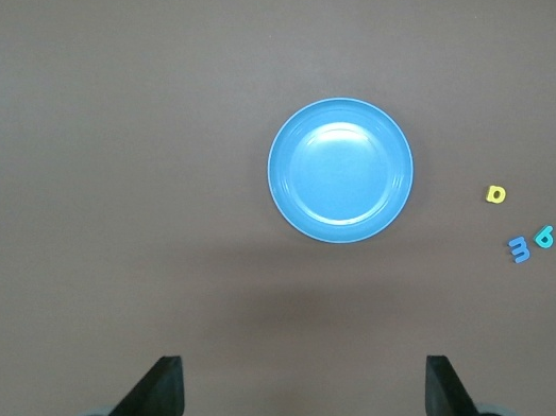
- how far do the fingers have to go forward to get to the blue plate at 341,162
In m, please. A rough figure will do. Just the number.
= 0.42
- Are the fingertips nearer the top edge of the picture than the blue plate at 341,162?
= no
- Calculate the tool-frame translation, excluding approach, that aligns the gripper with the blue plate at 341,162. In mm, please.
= right: 23 and up: 91
